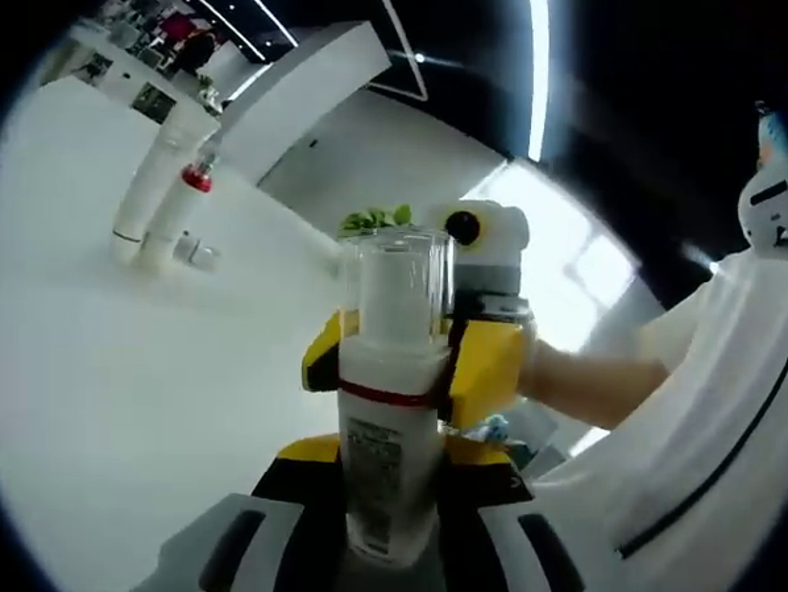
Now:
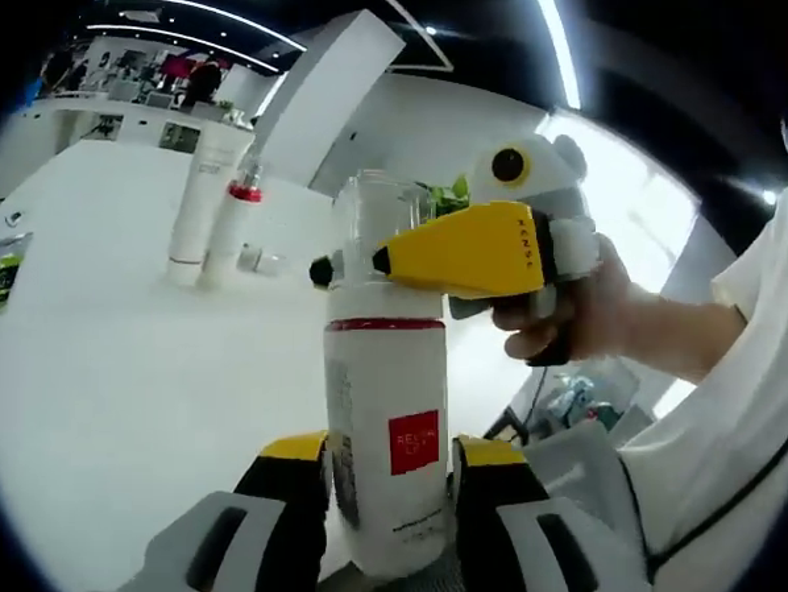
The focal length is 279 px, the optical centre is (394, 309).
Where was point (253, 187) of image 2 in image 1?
[205, 176]
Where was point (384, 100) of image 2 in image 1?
[353, 115]
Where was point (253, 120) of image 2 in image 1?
[224, 103]
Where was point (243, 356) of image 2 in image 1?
[164, 348]
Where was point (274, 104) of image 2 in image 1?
[249, 93]
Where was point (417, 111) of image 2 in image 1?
[380, 133]
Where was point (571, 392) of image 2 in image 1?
[486, 427]
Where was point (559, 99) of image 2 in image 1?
[520, 149]
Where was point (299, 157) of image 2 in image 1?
[256, 153]
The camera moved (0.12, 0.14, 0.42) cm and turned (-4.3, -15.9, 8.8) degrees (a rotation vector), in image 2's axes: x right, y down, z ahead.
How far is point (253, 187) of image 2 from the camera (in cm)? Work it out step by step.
Same point in image 1: (205, 176)
Lens distortion: too large to triangulate
Depth by eye: about 25.5 cm
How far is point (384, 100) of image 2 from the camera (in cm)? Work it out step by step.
Same point in image 1: (353, 115)
Lens distortion: too large to triangulate
Depth by eye: about 283.3 cm
